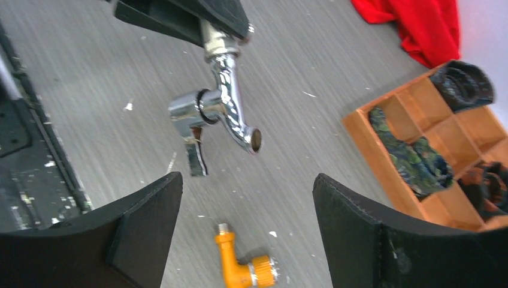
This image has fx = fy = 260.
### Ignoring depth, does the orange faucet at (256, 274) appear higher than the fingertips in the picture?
no

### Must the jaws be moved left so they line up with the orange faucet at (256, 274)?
no

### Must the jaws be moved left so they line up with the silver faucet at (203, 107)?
yes

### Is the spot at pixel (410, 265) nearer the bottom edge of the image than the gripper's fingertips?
yes

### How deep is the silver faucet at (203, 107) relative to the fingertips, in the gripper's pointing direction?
0.058 metres

